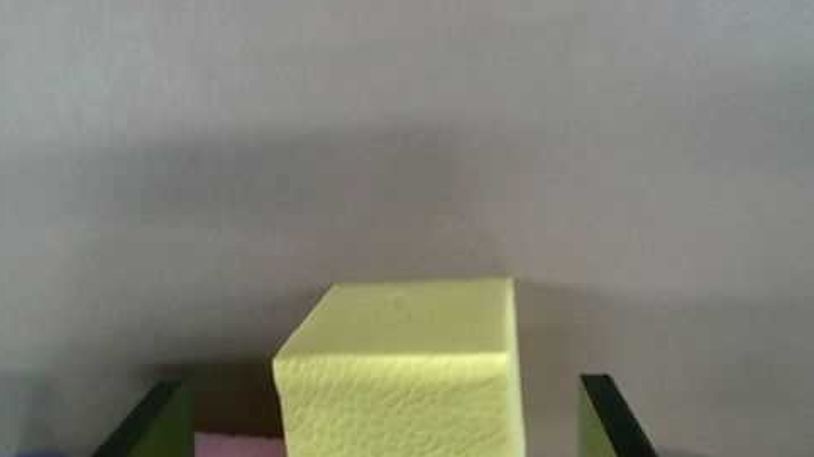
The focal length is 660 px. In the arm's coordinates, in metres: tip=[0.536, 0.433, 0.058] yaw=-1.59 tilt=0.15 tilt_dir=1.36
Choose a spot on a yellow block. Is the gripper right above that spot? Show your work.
Yellow block: at (396, 376)
Spot straight below the gripper: (385, 388)
Error right in the picture ≈ 0.005 m
Error up in the picture ≈ 0.007 m
Picture right, in the arm's axes = (cos(yaw), sin(yaw)) = (cos(-1.59), sin(-1.59)) = (-0.019, -1.000)
Picture up, in the arm's axes = (-sin(yaw), cos(yaw)) = (1.000, -0.019)
Move = error right * picture right + error up * picture up = 0.005 * (-0.019, -1.000) + 0.007 * (1.000, -0.019) = (0.007, -0.005) m
New position = tip + move = (0.536, 0.433) + (0.007, -0.005) = (0.543, 0.428) m
Distance to move = sqrt(0.007^2 + (-0.005)^2) = 0.009 m
Lined up (within 0.02 m)? 0.009 < 0.02, so yes
